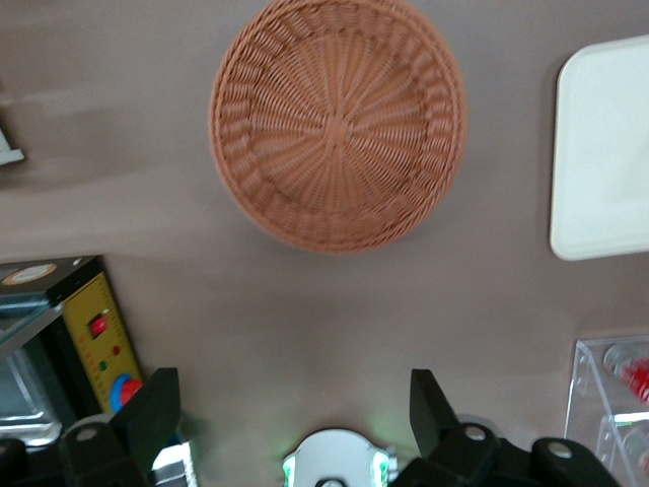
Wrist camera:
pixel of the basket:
x=337, y=123
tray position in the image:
x=608, y=153
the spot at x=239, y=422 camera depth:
0.690 m.
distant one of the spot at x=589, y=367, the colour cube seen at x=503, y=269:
No colour cube in this image.
